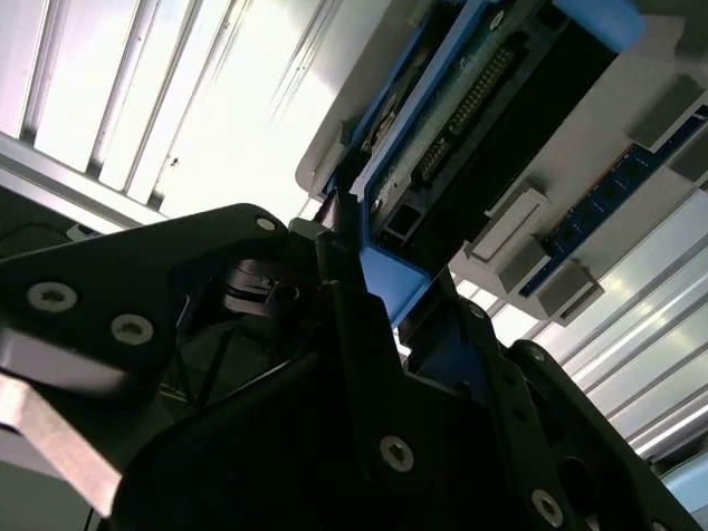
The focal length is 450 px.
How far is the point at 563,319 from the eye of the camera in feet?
0.946

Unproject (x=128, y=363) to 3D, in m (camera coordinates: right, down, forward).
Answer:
(-0.031, 0.013, 0.061)

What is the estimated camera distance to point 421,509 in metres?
0.063

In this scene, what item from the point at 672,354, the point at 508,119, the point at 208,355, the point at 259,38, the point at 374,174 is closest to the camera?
the point at 508,119

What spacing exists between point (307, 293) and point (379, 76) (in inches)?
6.73

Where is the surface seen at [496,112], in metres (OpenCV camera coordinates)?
(0.031, -0.034, 0.097)

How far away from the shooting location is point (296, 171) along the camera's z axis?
0.863 feet

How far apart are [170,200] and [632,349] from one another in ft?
1.164

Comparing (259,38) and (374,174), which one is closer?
(374,174)

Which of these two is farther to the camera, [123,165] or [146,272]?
[123,165]

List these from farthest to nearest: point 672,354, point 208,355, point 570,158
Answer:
point 208,355, point 672,354, point 570,158

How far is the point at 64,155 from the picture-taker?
267 mm

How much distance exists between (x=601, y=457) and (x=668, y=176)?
0.235 meters

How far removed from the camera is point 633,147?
0.248 m

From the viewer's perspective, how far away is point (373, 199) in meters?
0.130

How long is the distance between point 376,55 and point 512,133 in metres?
0.158

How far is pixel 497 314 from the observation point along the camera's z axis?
326mm

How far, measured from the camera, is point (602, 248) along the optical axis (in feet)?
0.944

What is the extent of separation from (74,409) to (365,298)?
0.180ft

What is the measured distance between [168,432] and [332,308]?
3.7 centimetres

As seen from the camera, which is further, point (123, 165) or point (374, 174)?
point (123, 165)

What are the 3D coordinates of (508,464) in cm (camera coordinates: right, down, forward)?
(2.5, 3.3, 7.2)

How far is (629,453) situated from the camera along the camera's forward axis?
94 millimetres
